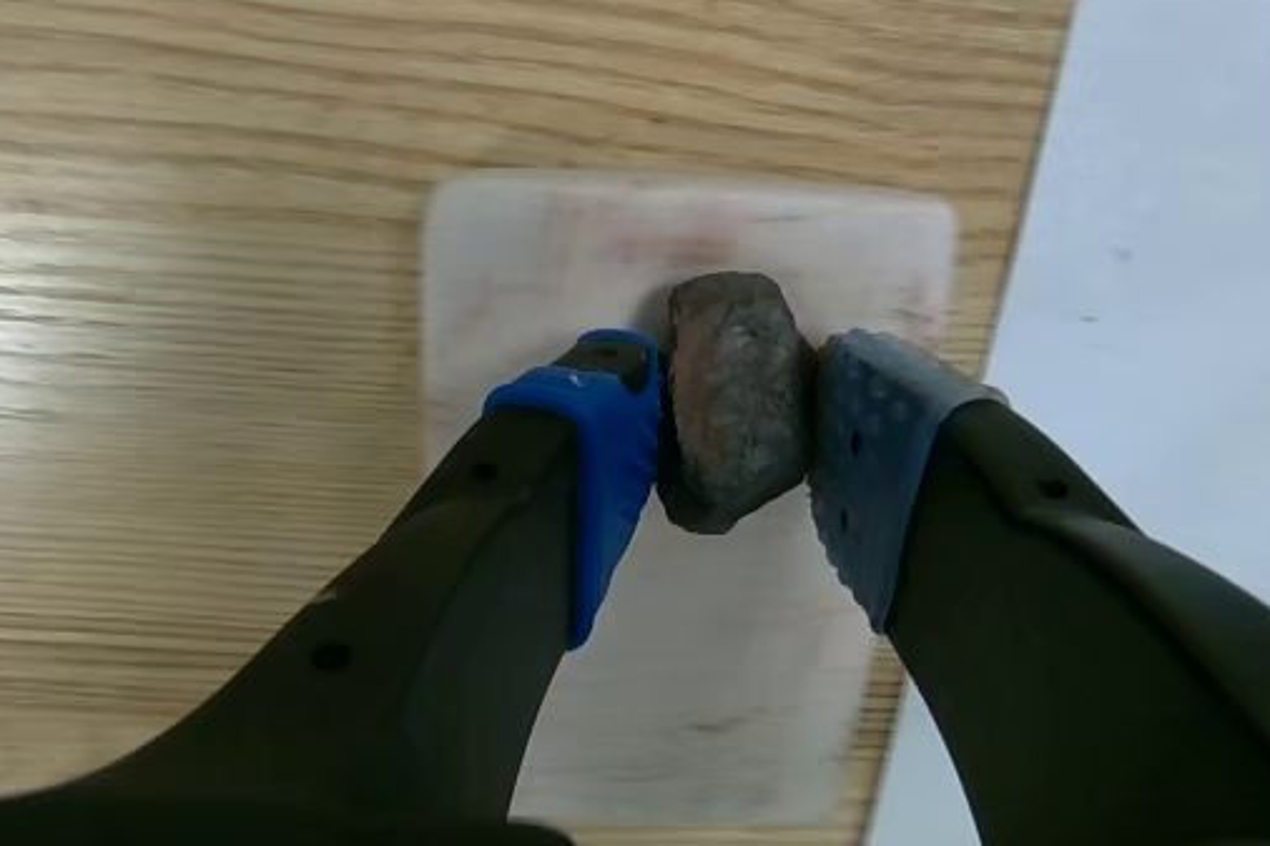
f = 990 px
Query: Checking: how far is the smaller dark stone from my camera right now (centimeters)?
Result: 13.1 centimetres.
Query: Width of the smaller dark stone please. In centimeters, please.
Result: 2.0 centimetres.
